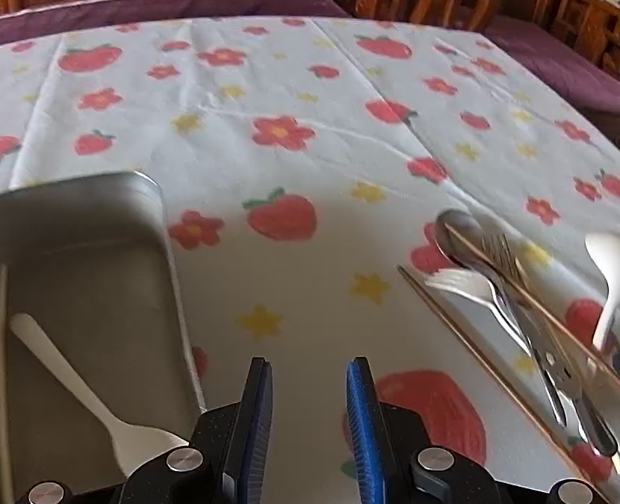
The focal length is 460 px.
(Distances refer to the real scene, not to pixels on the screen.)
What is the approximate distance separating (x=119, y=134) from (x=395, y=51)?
0.389 meters

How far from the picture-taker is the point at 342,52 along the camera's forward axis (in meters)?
0.542

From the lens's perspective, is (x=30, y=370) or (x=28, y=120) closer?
(x=30, y=370)

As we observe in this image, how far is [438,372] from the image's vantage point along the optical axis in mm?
249

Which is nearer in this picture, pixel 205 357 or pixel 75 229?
pixel 205 357

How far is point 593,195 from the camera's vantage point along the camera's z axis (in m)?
0.409

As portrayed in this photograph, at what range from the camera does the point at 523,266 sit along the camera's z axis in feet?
1.049

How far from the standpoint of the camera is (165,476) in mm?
71

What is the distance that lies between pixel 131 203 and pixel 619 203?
46.5 centimetres

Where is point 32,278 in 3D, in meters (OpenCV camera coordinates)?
(-0.172, 0.016, 0.248)

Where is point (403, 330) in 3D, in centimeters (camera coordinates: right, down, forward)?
(5.6, 4.6, 26.7)

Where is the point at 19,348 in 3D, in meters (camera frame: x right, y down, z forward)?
(-0.162, 0.053, 0.216)

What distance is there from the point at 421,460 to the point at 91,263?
24.6 centimetres

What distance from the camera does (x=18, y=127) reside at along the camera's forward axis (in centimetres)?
35.8

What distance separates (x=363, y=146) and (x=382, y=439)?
33.7 cm

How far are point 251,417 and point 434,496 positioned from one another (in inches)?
1.60

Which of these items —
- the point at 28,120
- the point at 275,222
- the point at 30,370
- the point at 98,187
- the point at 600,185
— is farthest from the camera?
the point at 600,185

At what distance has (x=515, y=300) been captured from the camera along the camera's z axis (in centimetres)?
28.6

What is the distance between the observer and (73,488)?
0.173 metres

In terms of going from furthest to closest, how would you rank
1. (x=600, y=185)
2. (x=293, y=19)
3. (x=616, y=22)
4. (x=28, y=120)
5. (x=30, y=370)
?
(x=616, y=22), (x=293, y=19), (x=600, y=185), (x=28, y=120), (x=30, y=370)

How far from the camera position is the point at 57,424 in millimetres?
193

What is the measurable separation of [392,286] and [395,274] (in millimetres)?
11
